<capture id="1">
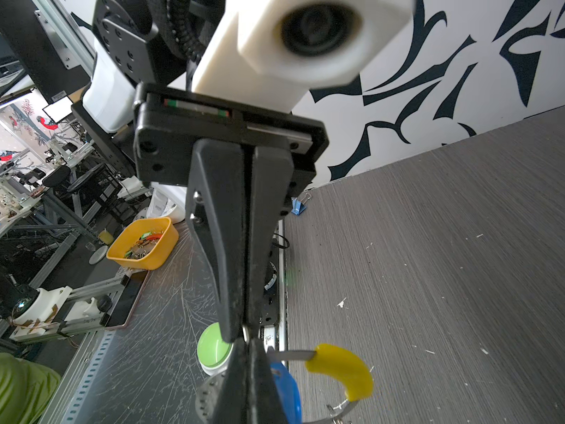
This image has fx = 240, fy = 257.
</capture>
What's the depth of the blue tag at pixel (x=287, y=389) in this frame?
6.9 cm
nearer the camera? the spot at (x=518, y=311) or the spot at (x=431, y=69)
The spot at (x=518, y=311)
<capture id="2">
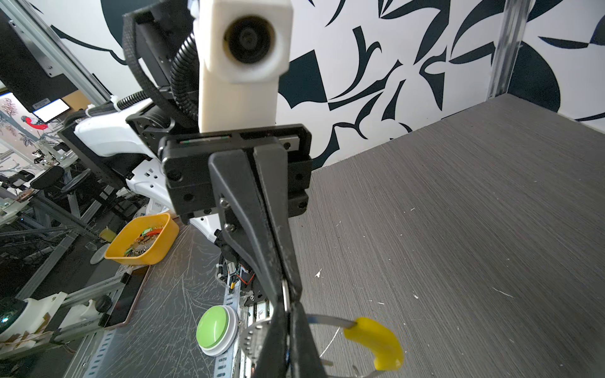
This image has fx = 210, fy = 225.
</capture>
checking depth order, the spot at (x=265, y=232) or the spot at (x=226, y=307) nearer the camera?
The spot at (x=265, y=232)
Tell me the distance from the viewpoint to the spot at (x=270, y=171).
12.1 cm
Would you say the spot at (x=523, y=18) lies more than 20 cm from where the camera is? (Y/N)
Y
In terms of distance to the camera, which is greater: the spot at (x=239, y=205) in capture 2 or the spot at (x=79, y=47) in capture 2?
The spot at (x=79, y=47) in capture 2
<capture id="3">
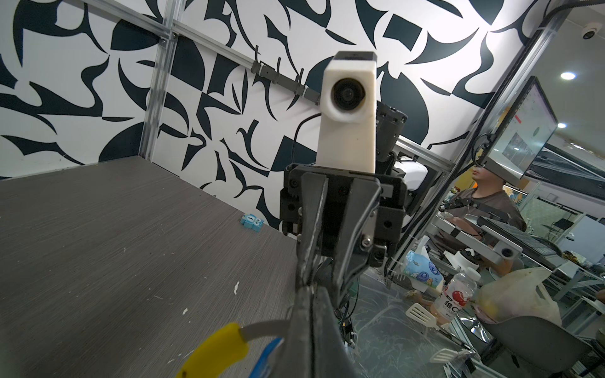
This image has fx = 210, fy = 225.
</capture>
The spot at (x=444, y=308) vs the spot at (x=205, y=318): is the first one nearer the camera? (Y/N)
N
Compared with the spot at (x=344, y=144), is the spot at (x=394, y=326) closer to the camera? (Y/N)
N
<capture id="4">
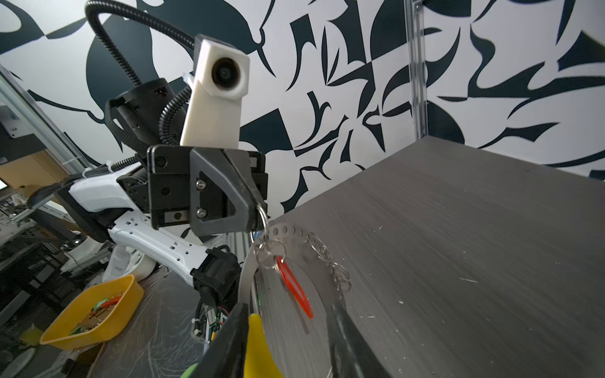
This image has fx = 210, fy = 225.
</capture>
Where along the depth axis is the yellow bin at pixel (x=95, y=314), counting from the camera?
65.2 cm
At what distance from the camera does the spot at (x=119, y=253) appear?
75.6 cm
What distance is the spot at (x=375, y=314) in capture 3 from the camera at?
60.9 cm
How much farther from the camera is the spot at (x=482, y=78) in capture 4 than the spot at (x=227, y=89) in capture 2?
43.3 cm
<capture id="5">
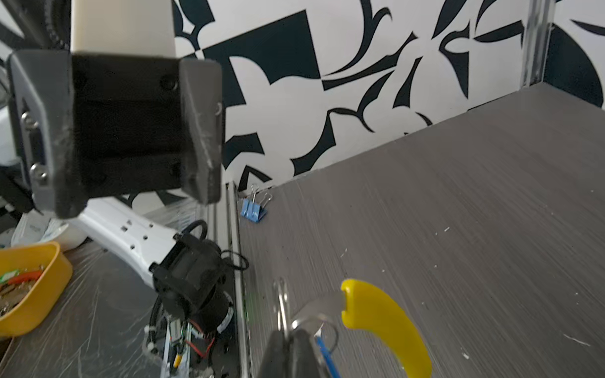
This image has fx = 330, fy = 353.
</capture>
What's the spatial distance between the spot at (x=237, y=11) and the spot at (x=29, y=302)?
60.4 cm
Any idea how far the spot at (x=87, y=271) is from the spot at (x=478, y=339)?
69.5 cm
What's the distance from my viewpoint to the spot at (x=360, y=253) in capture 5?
54.8 cm
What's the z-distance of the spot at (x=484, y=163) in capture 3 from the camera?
52.6 cm
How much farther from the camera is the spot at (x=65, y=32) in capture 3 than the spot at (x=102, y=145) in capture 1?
14.4 cm
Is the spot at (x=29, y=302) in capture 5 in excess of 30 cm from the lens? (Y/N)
Y
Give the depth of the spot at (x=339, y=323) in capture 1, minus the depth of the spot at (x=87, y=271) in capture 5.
-26.6 cm
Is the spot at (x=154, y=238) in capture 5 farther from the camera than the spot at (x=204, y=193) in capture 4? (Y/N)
Y
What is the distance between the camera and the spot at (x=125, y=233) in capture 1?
76.9 cm
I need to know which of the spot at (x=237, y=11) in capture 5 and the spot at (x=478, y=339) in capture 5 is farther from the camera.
The spot at (x=237, y=11) in capture 5
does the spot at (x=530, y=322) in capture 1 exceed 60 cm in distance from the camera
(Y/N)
N
